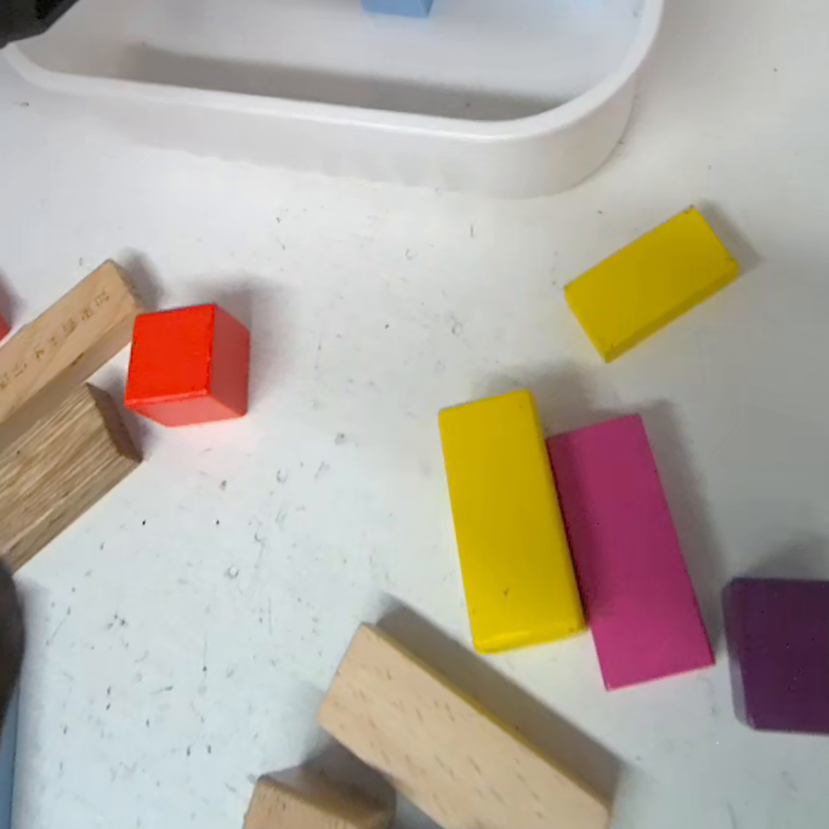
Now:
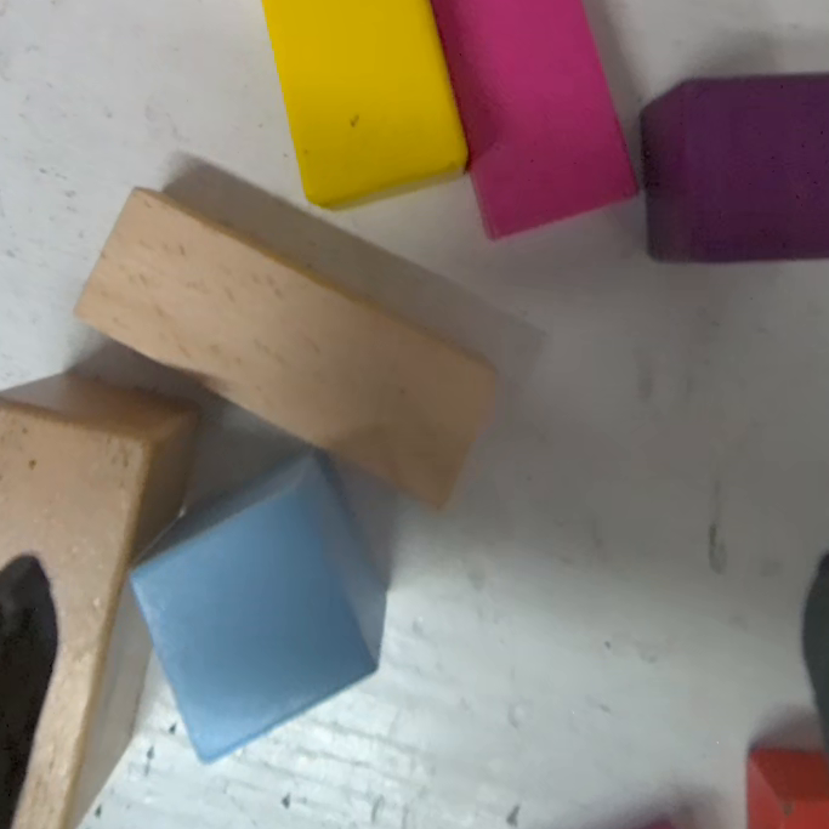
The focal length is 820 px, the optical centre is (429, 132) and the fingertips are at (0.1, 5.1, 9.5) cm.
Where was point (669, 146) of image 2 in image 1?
[732, 627]
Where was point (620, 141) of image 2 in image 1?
[699, 618]
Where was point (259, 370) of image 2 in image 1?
[436, 781]
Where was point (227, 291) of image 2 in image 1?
[417, 712]
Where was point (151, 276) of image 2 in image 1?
[367, 693]
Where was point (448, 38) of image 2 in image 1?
[573, 529]
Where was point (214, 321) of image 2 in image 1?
[407, 735]
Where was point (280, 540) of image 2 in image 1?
out of view
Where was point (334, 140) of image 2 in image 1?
[492, 604]
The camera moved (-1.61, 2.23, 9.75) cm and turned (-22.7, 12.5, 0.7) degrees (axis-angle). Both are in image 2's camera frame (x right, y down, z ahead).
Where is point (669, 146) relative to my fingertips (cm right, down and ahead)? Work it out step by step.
Match in image 1: (732, 627)
Lens distortion: small
With the camera's turn undone = (732, 627) rotated by (22.7, -12.5, -0.7) degrees = (517, 238)
Shift in x = 517 - 669 = -152 px
Pixels from centre = 517 - 429 = 88 px
Depth = (focal length * move right - pixels from centre * move ahead) / shift = (820 * (-1.61) - 88 * 9.75) / (-152) = (-1320.2 - 858) / (-152) = -2178.2 / (-152) = 14.3 cm
Right of the camera = (x - centre x) * depth / focal length = (669 - 429) * 14.3 / 820 = 4.2 cm
Down from the camera = (y - centre y) * depth / focal length = (146 - 132) * 14.3 / 820 = 0.2 cm
From the fingertips = (right, down, depth) - fingertips = (4.2, 0.2, 14.3) - (0.1, 5.1, 9.5) = (4.1, -4.9, 4.8) cm
Would closing now pinch that exact spot? no
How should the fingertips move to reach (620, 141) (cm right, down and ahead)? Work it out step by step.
Match in image 1: (699, 618)
Lens distortion: small
With the camera's turn undone = (699, 618) rotated by (22.7, -12.5, -0.7) degrees = (491, 233)
Shift in x = 491 - 620 = -129 px
Pixels from centre = 491 - 429 = 62 px
Depth = (focal length * move right - pixels from centre * move ahead) / shift = (820 * (-1.61) - 62 * 9.75) / (-129) = (-1320.2 - 604.5) / (-129) = -1924.7 / (-129) = 14.9 cm
Right of the camera = (x - centre x) * depth / focal length = (620 - 429) * 14.9 / 820 = 3.5 cm
Down from the camera = (y - centre y) * depth / focal length = (141 - 132) * 14.9 / 820 = 0.2 cm
From the fingertips = (right, down, depth) - fingertips = (3.5, 0.2, 14.9) - (0.1, 5.1, 9.5) = (3.4, -4.9, 5.4) cm
Would closing now pinch that exact spot? no
